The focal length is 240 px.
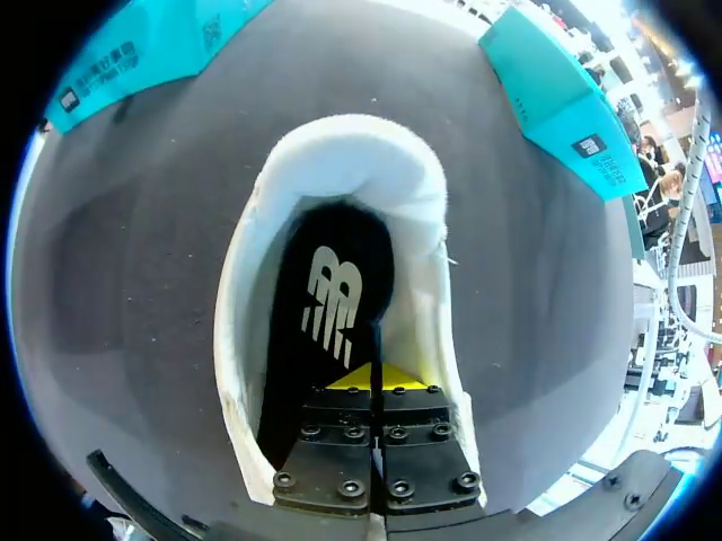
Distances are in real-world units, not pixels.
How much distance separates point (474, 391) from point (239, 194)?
247mm

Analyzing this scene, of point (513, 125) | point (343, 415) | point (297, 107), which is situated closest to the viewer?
point (343, 415)

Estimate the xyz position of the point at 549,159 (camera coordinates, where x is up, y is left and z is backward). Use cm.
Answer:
(18.1, -26.4, -25.9)

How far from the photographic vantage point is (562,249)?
24.1 cm

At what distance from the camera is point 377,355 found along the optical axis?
0.367 ft

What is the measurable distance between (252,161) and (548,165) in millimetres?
374

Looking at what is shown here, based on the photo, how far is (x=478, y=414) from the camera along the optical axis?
0.182 m

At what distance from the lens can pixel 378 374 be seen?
10.2 centimetres

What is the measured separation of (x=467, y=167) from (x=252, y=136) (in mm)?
193

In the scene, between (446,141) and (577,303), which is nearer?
(446,141)

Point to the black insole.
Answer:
[334, 292]

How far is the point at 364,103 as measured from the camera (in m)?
0.174

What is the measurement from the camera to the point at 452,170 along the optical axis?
0.193 meters

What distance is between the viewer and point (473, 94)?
0.222m

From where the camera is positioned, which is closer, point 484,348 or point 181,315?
point 181,315

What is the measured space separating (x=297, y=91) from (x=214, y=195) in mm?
119

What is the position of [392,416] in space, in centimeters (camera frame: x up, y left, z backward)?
(-4.6, -0.5, -6.9)

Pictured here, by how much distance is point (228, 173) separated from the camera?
137mm
